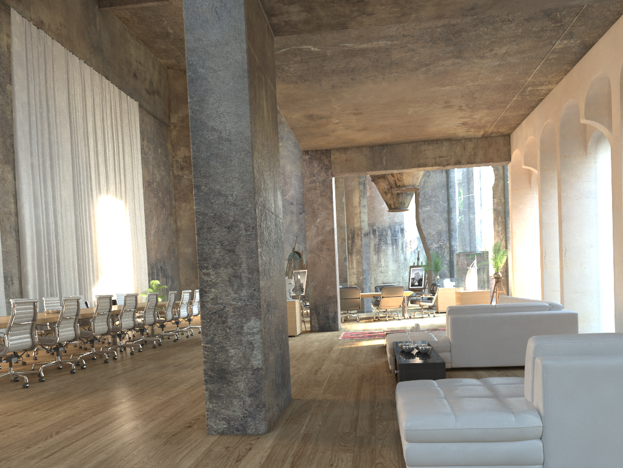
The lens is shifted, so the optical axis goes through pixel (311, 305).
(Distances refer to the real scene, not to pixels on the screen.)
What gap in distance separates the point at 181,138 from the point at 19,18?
1152 centimetres

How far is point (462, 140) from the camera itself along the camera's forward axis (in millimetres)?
10943

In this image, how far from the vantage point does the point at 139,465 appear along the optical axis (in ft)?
10.7

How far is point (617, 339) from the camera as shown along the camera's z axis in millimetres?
2719

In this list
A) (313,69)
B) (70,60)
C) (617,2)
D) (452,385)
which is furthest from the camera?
(70,60)

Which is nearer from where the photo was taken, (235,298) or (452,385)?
(452,385)

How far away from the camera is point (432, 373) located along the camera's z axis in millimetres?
4315

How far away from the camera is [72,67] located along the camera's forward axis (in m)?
17.0

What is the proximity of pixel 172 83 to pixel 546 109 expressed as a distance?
70.0ft

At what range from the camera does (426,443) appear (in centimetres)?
273

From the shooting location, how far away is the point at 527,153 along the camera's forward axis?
9912 mm

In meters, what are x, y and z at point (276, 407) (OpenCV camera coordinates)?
(-0.27, 0.79, 4.19)

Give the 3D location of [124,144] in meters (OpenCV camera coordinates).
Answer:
(-7.07, -6.12, 20.19)

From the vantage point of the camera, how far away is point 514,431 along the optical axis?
2.66 metres

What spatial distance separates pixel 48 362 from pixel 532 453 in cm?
658

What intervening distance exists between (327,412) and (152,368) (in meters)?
3.66

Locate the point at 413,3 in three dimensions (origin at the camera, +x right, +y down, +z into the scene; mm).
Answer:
(820, -2435, 4303)

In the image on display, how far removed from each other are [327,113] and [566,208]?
406 centimetres

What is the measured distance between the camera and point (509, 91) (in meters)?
8.25

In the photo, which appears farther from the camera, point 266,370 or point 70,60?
point 70,60

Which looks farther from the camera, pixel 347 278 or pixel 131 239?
pixel 131 239

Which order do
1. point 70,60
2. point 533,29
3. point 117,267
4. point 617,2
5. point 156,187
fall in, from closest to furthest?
point 617,2, point 533,29, point 70,60, point 117,267, point 156,187

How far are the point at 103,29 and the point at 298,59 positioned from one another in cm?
1629
